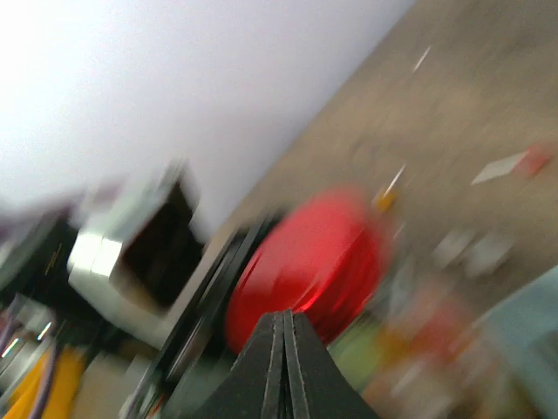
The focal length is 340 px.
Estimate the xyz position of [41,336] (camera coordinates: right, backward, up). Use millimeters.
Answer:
(-137, -195, -74)

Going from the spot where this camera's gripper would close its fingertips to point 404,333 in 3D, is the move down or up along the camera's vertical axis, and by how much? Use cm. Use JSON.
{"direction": "down", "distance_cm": 4.2}

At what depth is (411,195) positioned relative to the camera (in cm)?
28.5

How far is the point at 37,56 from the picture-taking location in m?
0.530

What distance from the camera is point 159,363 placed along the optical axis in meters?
0.157

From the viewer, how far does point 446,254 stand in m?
0.222

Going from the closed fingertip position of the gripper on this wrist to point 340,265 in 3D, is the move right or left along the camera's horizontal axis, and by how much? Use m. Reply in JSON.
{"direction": "right", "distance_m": 0.018}

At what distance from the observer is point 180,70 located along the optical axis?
23.34 inches

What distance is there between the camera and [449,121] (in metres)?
0.308

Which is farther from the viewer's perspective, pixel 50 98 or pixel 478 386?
pixel 50 98

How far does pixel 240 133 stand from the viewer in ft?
2.138

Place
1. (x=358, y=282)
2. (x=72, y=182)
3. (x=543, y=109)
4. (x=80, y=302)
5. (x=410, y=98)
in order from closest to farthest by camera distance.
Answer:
(x=358, y=282) → (x=80, y=302) → (x=543, y=109) → (x=410, y=98) → (x=72, y=182)

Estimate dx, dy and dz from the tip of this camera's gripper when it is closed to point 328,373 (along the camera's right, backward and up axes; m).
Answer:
(0.008, 0.034, 0.005)

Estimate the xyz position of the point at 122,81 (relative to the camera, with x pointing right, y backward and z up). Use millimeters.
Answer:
(-263, -573, 217)

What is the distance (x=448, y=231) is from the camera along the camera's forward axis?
233 mm

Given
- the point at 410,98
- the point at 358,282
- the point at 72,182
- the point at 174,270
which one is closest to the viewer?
the point at 358,282

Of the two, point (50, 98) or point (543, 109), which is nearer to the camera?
point (543, 109)

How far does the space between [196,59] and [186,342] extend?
550 millimetres

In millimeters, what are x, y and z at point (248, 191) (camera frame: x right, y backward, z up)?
(-59, -688, 36)

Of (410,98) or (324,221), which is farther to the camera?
(410,98)

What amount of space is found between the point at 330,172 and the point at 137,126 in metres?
0.374

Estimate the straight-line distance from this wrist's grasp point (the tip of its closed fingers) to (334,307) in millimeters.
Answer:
20

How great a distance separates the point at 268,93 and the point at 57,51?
351mm

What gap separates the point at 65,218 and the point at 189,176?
472 millimetres

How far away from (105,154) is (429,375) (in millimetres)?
601

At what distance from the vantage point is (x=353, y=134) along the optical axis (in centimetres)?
44.4

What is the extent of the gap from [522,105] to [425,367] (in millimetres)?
206
